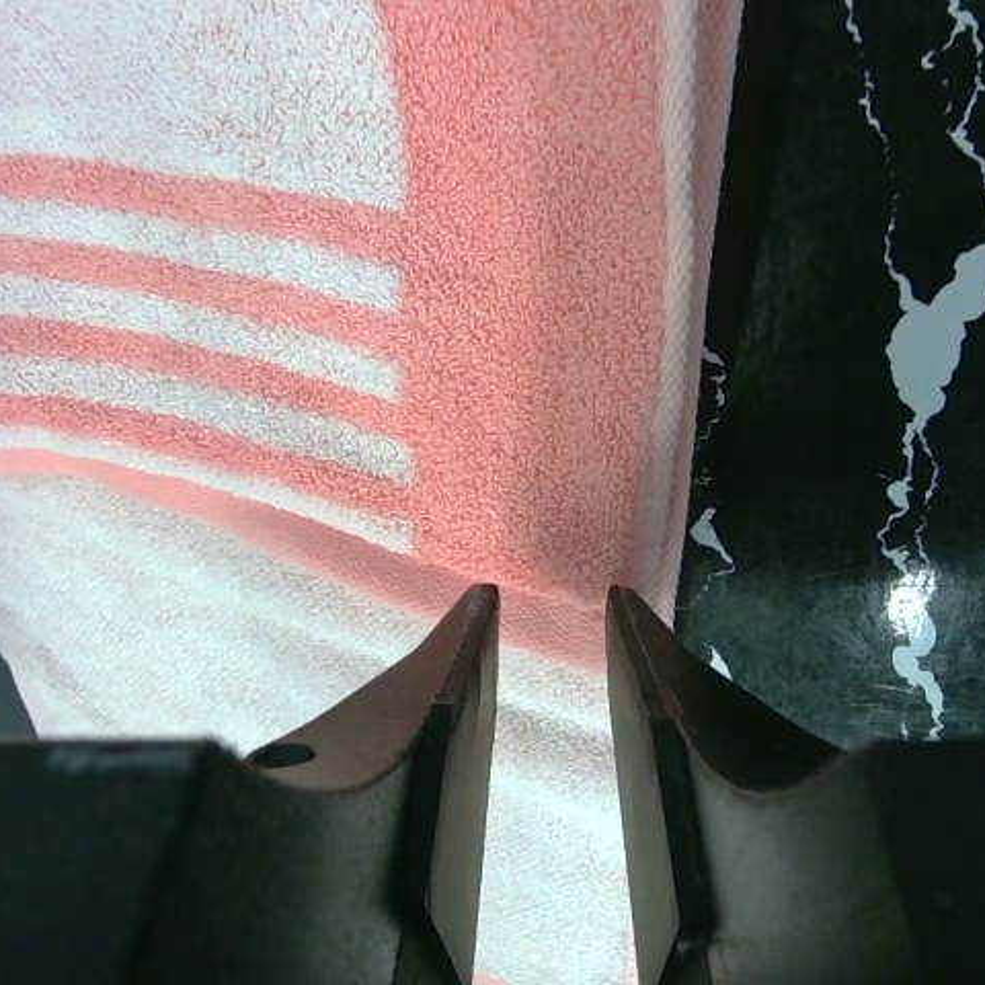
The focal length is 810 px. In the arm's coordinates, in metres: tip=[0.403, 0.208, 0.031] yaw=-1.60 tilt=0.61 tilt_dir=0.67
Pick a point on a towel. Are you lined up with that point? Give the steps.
Towel: at (298, 302)
Going straight down, the gripper lands at: (574, 578)
Offset right in the image ~ -0.057 m
Offset up in the image ~ 0.051 m
Image right, in the arm's axes = (cos(yaw), sin(yaw)) = (cos(-1.60), sin(-1.60)) = (-0.029, -1.000)
Image up, in the arm's axes = (-sin(yaw), cos(yaw)) = (1.000, -0.029)
Move = offset right * image right + offset up * image up = -0.057 * (-0.029, -1.000) + 0.051 * (1.000, -0.029) = (0.053, 0.056) m
New position = tip + move = (0.403, 0.208) + (0.053, 0.056) = (0.456, 0.264) m
Distance to move = sqrt(0.053**2 + 0.056**2) = 0.077 m
Lined up (within 0.02 m)? 0.077 >= 0.02, so no
